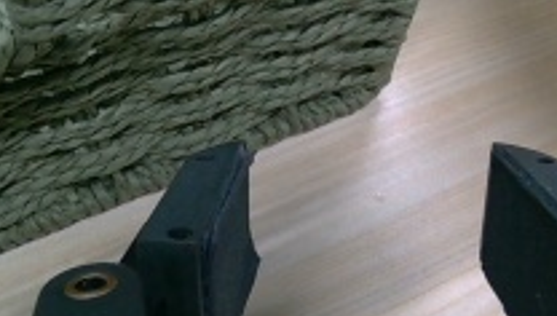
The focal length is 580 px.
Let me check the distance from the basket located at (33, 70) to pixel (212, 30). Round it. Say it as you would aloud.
Three centimetres
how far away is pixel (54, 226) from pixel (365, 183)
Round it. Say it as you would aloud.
Eight centimetres
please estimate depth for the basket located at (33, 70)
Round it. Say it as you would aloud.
Eleven centimetres
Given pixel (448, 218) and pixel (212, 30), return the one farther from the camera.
Pixel (448, 218)
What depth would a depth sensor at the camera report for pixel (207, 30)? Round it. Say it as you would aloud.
Twelve centimetres
